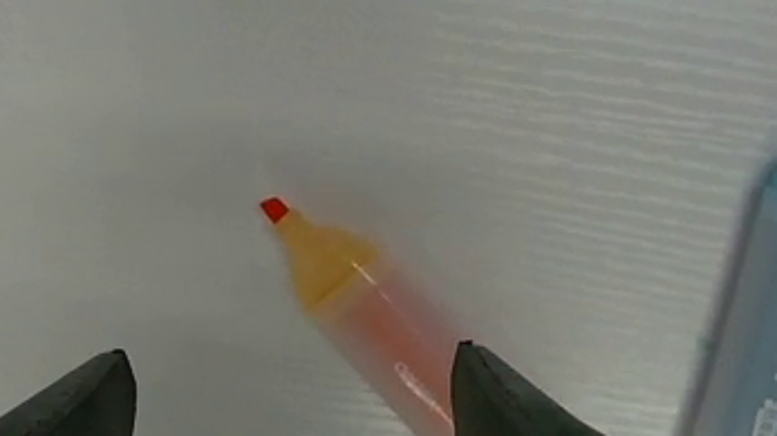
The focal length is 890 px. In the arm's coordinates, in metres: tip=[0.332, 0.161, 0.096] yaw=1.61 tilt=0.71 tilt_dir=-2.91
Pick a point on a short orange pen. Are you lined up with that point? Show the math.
Short orange pen: at (395, 336)
Where the gripper would land, going straight down: (344, 288)
Offset right in the image: about 0.012 m
Offset up in the image: about -0.011 m
Image right, in the arm's axes = (cos(yaw), sin(yaw)) = (cos(1.61), sin(1.61)) = (-0.039, 0.999)
Image up, in the arm's axes = (-sin(yaw), cos(yaw)) = (-0.999, -0.039)
Move = offset right * image right + offset up * image up = 0.012 * (-0.039, 0.999) + (-0.011) * (-0.999, -0.039) = (0.011, 0.012) m
Goal = tip + move = (0.332, 0.161) + (0.011, 0.012) = (0.343, 0.173) m
Length of the move = sqrt(0.011^2 + 0.012^2) = 0.016 m
Lined up (within 0.02 m)? 0.016 < 0.02, so yes
